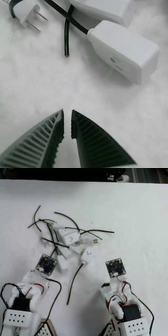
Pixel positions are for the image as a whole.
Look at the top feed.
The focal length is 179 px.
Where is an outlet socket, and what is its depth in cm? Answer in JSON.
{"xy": [123, 51], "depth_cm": 11.6}
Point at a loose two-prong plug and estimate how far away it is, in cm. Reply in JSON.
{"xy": [28, 16], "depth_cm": 16.5}
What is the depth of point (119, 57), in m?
0.12
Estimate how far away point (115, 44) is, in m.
0.12
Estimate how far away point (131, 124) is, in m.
0.13
